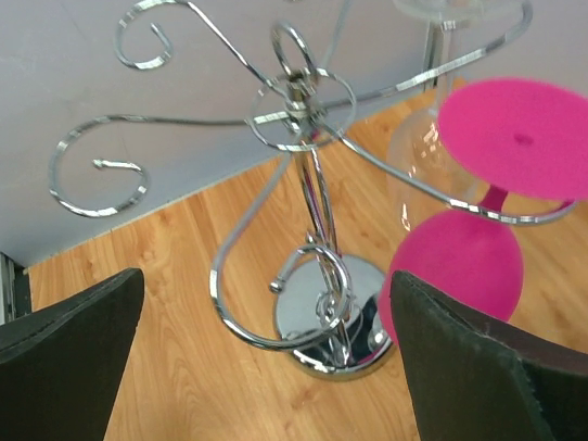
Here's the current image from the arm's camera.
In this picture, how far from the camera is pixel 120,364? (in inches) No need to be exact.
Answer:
about 5 in
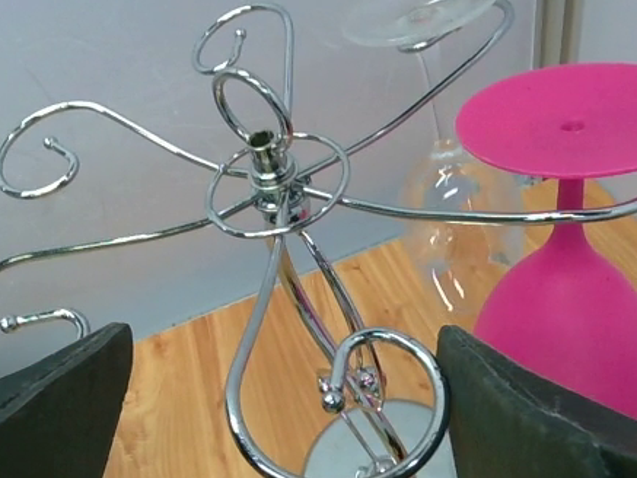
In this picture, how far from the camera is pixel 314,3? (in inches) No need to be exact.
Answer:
about 19 in
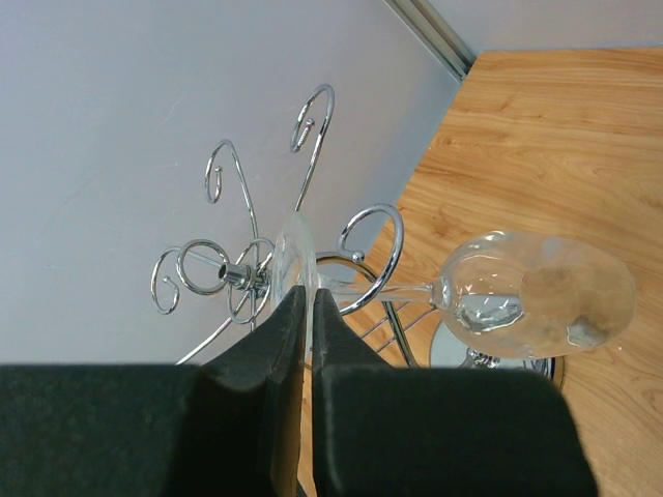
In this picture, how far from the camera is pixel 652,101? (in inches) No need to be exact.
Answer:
about 17 in
